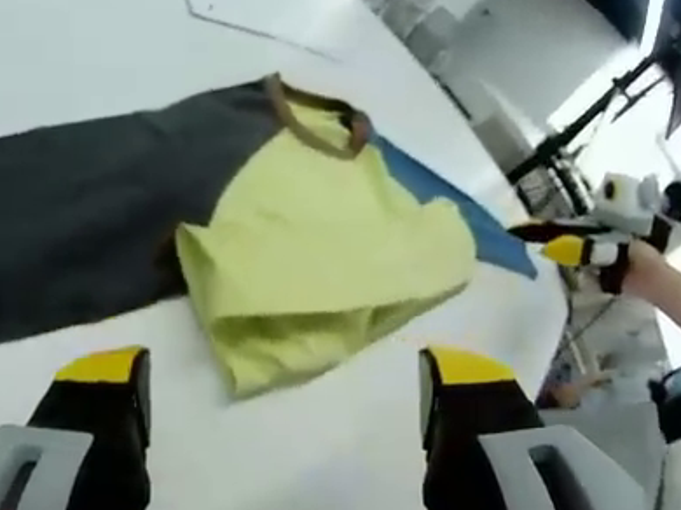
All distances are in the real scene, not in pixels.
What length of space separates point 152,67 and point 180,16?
123 millimetres

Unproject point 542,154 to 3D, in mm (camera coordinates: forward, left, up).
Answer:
(936, -597, 261)

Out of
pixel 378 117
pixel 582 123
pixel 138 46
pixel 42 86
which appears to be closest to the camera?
pixel 42 86

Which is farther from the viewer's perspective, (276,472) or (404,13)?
(404,13)

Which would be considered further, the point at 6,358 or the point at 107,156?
the point at 107,156

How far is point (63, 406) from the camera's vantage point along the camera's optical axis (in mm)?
66

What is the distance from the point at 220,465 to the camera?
15.7 cm

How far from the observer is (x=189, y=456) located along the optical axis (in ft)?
0.491

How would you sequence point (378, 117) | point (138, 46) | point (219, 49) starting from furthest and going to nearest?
point (378, 117) > point (219, 49) > point (138, 46)

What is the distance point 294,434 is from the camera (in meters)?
0.193

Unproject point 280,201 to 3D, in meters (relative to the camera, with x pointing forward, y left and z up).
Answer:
(0.268, 0.044, 0.039)

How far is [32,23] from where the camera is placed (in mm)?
178

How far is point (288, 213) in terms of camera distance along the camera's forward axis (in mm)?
267

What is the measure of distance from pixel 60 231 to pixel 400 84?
2.205 ft

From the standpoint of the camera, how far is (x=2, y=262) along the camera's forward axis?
0.118m

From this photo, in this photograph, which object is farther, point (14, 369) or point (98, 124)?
point (98, 124)

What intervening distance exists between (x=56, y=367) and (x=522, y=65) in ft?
16.589

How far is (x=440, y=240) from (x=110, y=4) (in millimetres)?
409

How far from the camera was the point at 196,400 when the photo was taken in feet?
0.546

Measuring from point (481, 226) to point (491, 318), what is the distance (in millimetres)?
156

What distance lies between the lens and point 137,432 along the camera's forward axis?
0.250 ft

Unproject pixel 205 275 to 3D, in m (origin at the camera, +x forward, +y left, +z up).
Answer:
(0.170, 0.064, -0.011)

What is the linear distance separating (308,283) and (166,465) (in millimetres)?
119
